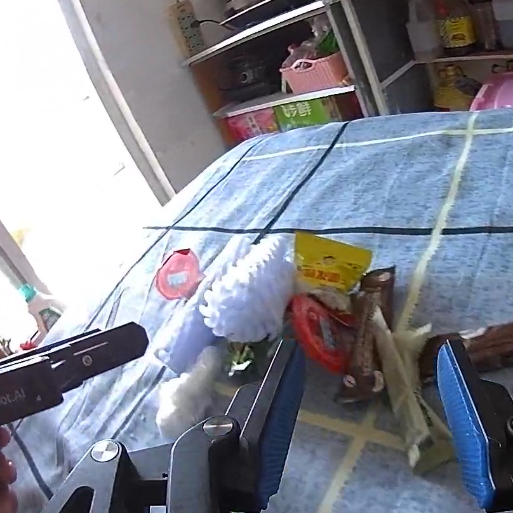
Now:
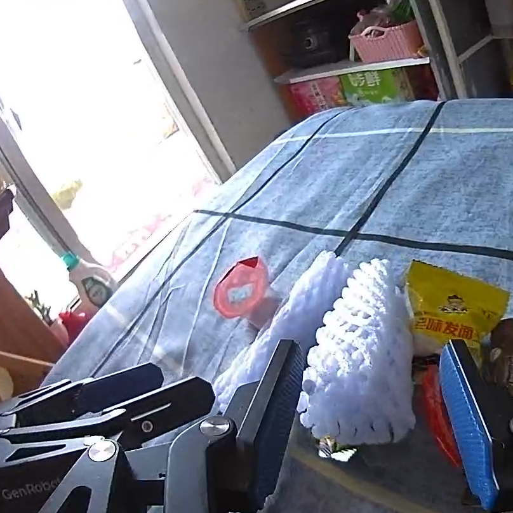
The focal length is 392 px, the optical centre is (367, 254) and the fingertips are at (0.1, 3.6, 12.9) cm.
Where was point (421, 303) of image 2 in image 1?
[302, 260]
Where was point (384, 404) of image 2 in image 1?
[267, 320]
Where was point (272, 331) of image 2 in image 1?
[198, 296]
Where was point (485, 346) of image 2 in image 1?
[353, 291]
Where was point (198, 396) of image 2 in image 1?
[133, 337]
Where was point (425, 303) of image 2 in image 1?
[305, 260]
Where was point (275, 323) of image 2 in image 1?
[199, 290]
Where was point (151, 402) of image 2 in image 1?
[91, 341]
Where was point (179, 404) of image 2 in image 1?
[116, 343]
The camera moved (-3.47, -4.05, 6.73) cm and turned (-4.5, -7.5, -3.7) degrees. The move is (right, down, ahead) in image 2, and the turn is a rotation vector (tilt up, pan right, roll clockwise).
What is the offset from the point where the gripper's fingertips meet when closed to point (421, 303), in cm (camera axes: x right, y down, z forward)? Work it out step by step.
In image 1: (302, 260)
Lens distortion: small
With the camera's turn undone = (302, 260) rotated by (4.5, 7.5, 3.7) degrees = (355, 227)
Shift in y = 227 - 303 = -76 px
Pixels from centre = 227 - 254 = -27 px
Depth = (focal length · move down - pixels from centre · move ahead) / shift = (392 · (-4.05) - (-27) · 6.73) / (-76) = (-1587.6 - (-181.71)) / (-76) = -1405.89 / (-76) = 18.5 cm
Right of the camera = (x - centre x) · depth / focal length = (421 - 367) · 18.5 / 392 = 2.5 cm
Down from the camera = (y - centre y) · depth / focal length = (303 - 254) · 18.5 / 392 = 2.3 cm
From the fingertips = (right, down, depth) - fingertips = (2.5, 2.3, 18.5) - (0.1, 3.6, 12.9) = (2.4, -1.3, 5.6) cm
Between the fingers? no
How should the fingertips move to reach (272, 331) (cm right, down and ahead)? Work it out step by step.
In image 1: (198, 296)
Lens distortion: significant, but it mostly cancels in the depth
With the camera's turn undone = (198, 296) rotated by (4.5, 7.5, 3.7) degrees = (255, 255)
Shift in y = 255 - 331 = -76 px
Pixels from centre = 255 - 254 = 1 px
Depth = (focal length · move down - pixels from centre · move ahead) / shift = (392 · (-4.05) - 1 · 6.73) / (-76) = (-1587.6 - 6.73) / (-76) = -1594.33 / (-76) = 21.0 cm
Right of the camera ≈ -5.3 cm
Down from the camera ≈ 4.3 cm
From the fingertips = (right, down, depth) - fingertips = (-5.3, 4.3, 21.0) - (0.1, 3.6, 12.9) = (-5.4, 0.7, 8.1) cm
Between the fingers? no
